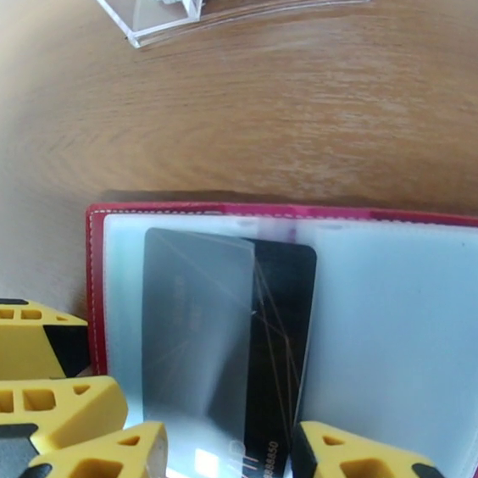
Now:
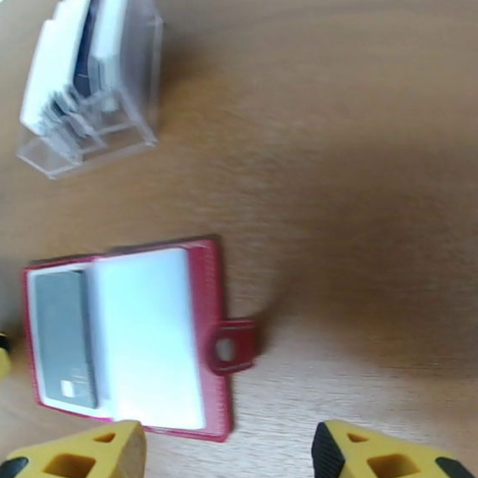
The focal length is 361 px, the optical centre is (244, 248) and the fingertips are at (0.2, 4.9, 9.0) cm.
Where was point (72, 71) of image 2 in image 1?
out of view
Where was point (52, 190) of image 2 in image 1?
[136, 64]
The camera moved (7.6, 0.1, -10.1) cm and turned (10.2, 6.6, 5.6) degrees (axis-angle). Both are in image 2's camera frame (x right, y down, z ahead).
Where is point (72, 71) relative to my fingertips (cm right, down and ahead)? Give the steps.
Same point in image 1: out of view, so can't triangulate
Depth ≈ 14.3 cm
Right of the camera ≈ -8.4 cm
Down from the camera ≈ -8.6 cm
Offset = (right, down, depth) - fingertips = (-8.4, -8.6, 14.3) - (0.2, 4.9, 9.0) = (-8.6, -13.5, 5.3) cm
Is that point where the fingertips would close? no
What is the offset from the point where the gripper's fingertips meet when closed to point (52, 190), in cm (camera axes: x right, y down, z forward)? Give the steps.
Same point in image 1: (136, 64)
Lens distortion: too large to triangulate
Depth ≈ 23.0 cm
Right of the camera ≈ -13.9 cm
Down from the camera ≈ -4.2 cm
Offset = (right, down, depth) - fingertips = (-13.9, -4.2, 23.0) - (0.2, 4.9, 9.0) = (-14.1, -9.1, 14.0) cm
Is that point where the fingertips would close? no
